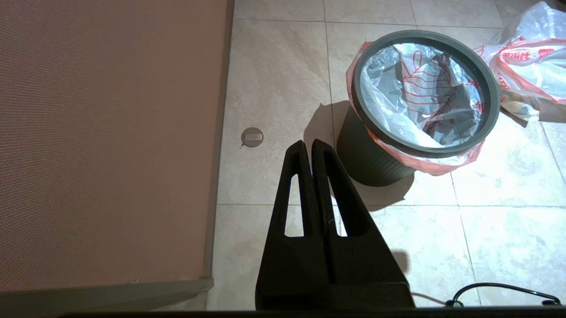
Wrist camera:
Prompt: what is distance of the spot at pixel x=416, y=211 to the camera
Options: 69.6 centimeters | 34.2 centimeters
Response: 69.6 centimeters

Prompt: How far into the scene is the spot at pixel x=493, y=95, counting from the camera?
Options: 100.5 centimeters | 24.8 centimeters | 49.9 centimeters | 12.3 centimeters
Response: 49.9 centimeters

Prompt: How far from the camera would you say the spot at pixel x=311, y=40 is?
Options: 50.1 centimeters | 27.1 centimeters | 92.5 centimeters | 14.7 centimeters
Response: 92.5 centimeters

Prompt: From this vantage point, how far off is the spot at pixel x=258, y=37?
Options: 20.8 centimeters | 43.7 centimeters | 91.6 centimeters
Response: 91.6 centimeters

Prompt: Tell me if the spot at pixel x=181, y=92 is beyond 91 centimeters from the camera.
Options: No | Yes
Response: No

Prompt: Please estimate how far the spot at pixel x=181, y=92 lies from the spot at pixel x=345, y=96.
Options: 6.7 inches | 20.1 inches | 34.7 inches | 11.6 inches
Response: 20.1 inches

